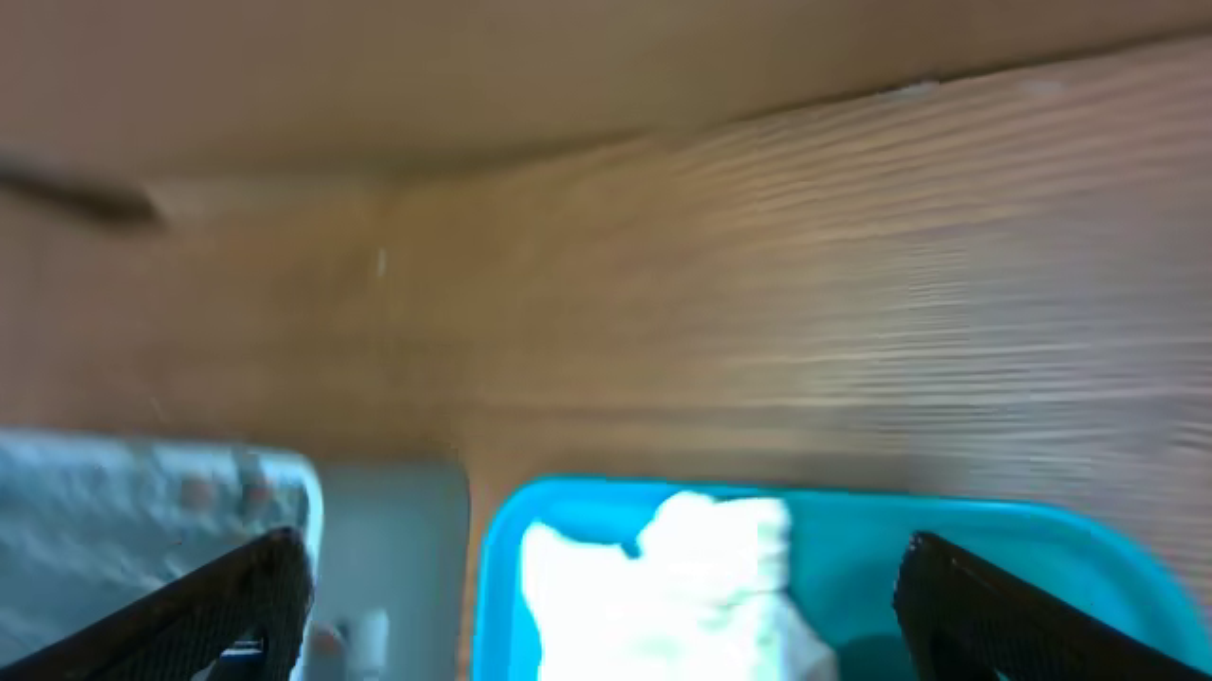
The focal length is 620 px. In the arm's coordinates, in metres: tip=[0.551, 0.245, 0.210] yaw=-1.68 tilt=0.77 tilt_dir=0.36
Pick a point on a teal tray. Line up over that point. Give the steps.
Teal tray: at (1042, 541)
Going straight down, the gripper lands at: (779, 516)
Error right in the image ≈ 0.098 m
Error up in the image ≈ -0.008 m
Image right, in the arm's axes = (cos(yaw), sin(yaw)) = (cos(-1.68), sin(-1.68)) = (-0.109, -0.994)
Image up, in the arm's axes = (-sin(yaw), cos(yaw)) = (0.994, -0.109)
Move = error right × image right + error up × image up = 0.098 × (-0.109, -0.994) + (-0.008) × (0.994, -0.109) = (-0.019, -0.097) m
New position = tip + move = (0.551, 0.245) + (-0.019, -0.097) = (0.532, 0.148) m
Length of the move = √((-0.019)² + (-0.097)²) = 0.099 m
Lined up to begin with (within 0.02 m)? 0.099 ≥ 0.02, so no
